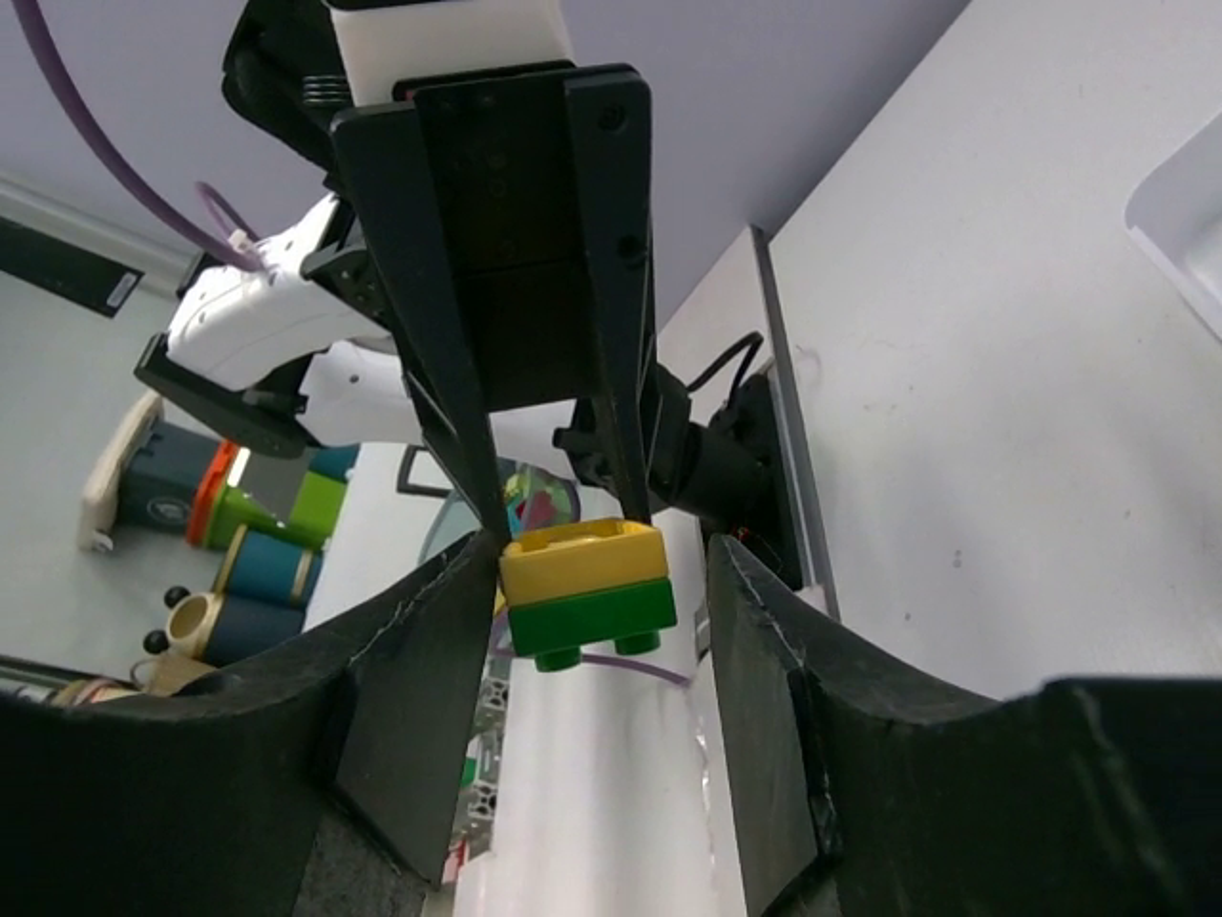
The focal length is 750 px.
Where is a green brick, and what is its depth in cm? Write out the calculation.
Pixel: (625, 616)
Endpoints: (514, 642), (674, 611)
Size in pixels = sqrt((674 - 514)^2 + (642 - 611)^2) = 163 px
Real size ≈ 3.2 cm
Depth = focal length * real size / size in pixels = 750 * 3.2 / 163 = 14.7 cm
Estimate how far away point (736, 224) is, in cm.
72.6
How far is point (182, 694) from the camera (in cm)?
6.8
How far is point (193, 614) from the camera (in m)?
2.165
